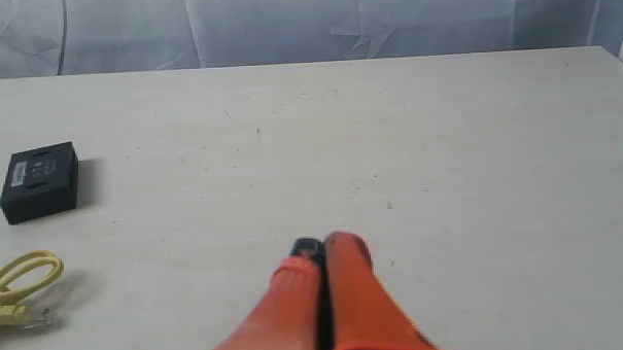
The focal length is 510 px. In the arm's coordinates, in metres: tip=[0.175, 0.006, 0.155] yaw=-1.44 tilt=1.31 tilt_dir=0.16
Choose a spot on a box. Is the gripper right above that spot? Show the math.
Box: pixel (41, 180)
Going straight down, the gripper lands: below the picture
Offset right in the picture ≈ -0.260 m
Offset up in the picture ≈ 0.263 m
Picture right, in the arm's axes = (cos(yaw), sin(yaw)) = (cos(-1.44), sin(-1.44)) = (0.130, -0.991)
Picture up, in the arm's axes = (-sin(yaw), cos(yaw)) = (0.991, 0.130)
Move = offset right * picture right + offset up * picture up = -0.260 * (0.130, -0.991) + 0.263 * (0.991, 0.130) = (0.227, 0.292) m
New position = tip + move = (0.175, 0.006) + (0.227, 0.292) = (0.402, 0.298) m
Distance to move = sqrt(0.227^2 + 0.292^2) = 0.370 m
Lined up (within 0.02 m)? 0.370 >= 0.02, so no
